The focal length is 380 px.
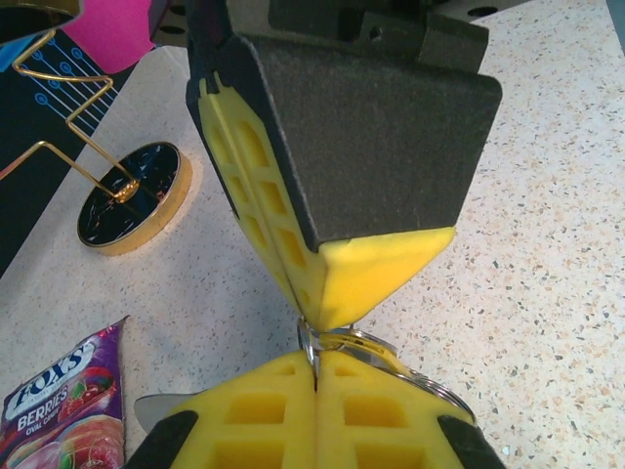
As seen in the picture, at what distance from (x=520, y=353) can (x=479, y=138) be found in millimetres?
179

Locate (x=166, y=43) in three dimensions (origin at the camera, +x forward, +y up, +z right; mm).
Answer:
(111, 56, -43)

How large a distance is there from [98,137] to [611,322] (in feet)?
2.286

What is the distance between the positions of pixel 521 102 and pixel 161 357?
36.5 centimetres

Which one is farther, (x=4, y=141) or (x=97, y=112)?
(x=97, y=112)

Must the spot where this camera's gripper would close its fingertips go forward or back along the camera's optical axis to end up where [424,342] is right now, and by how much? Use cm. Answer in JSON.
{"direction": "forward", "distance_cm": 14.6}

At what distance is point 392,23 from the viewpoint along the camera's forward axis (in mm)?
71

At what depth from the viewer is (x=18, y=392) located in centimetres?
33.8

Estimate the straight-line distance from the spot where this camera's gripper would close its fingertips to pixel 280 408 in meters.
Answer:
0.022

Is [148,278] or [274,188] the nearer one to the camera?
[274,188]

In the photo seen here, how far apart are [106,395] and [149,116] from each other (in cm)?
42.8

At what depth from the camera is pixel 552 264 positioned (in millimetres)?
231

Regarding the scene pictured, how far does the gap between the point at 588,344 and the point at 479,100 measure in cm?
19.0

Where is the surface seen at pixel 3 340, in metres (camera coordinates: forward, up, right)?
(0.432, -0.122, -0.355)

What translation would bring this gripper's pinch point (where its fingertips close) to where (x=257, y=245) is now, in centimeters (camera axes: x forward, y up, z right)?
(1.1, 3.1, -1.6)

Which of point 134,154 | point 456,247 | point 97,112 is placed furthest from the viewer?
point 97,112

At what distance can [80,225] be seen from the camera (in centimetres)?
45.2

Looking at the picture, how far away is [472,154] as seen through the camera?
81 millimetres

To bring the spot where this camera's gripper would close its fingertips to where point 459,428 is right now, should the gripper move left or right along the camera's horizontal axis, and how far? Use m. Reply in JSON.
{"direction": "right", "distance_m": 0.022}

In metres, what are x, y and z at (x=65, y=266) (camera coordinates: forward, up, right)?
(0.459, -0.039, -0.300)

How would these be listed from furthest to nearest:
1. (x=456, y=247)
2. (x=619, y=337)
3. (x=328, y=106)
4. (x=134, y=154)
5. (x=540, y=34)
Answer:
(x=134, y=154) → (x=540, y=34) → (x=456, y=247) → (x=619, y=337) → (x=328, y=106)

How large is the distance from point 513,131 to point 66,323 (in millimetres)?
464

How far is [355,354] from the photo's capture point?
0.100 m

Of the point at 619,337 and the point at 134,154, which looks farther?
the point at 134,154

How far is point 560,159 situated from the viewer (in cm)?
26.5

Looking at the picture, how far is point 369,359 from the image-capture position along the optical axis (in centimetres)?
10.1

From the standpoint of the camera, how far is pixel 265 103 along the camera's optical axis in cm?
6.0
